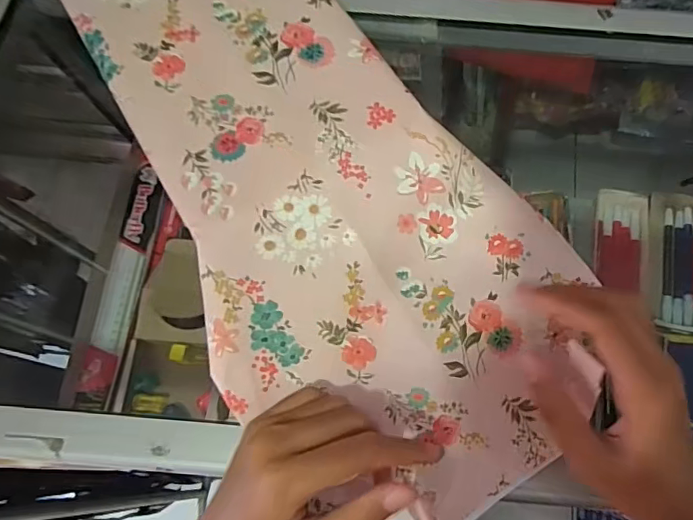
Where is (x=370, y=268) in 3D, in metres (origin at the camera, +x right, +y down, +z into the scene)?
(0.016, 0.005, 0.296)

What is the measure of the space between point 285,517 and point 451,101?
4.725 feet

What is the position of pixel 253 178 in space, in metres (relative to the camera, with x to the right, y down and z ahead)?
(-0.048, -0.044, 0.301)

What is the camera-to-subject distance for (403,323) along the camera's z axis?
29.5 centimetres

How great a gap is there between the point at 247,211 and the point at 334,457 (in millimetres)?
138

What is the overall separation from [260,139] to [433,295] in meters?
0.13

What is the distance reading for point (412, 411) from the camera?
29.3cm

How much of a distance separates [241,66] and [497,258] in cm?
18.9

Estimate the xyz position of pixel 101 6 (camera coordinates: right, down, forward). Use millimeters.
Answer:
(-146, -157, 366)

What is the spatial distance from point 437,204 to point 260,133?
4.25 inches

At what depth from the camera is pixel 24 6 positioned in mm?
510

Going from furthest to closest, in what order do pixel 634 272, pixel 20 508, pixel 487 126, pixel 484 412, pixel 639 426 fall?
1. pixel 487 126
2. pixel 20 508
3. pixel 634 272
4. pixel 484 412
5. pixel 639 426

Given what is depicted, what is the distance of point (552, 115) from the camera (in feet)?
4.19

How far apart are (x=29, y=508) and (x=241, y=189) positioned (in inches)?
22.91

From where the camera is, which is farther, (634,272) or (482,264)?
(634,272)

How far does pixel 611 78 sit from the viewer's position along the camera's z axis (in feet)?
3.92

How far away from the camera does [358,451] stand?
0.772ft

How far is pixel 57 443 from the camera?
33.7cm

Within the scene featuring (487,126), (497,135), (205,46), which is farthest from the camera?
(487,126)

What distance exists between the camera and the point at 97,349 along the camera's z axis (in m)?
0.59

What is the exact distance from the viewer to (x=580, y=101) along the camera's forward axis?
126.0 cm

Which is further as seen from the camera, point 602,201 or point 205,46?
point 602,201

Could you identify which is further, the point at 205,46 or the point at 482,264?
the point at 205,46
